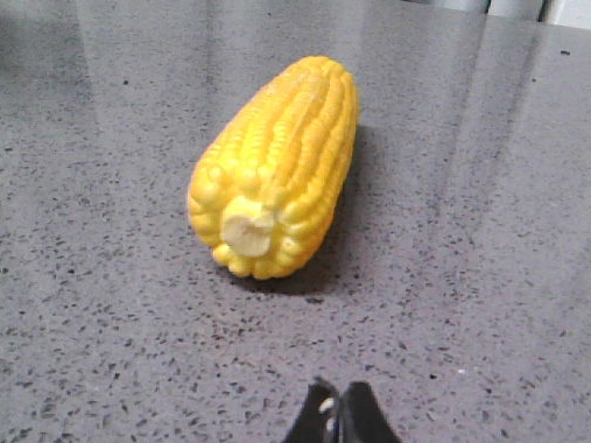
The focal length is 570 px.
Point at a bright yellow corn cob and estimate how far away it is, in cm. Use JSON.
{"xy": [265, 185], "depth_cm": 18.2}
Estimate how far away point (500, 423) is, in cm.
17.1
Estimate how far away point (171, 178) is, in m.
0.259
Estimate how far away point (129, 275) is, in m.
0.202
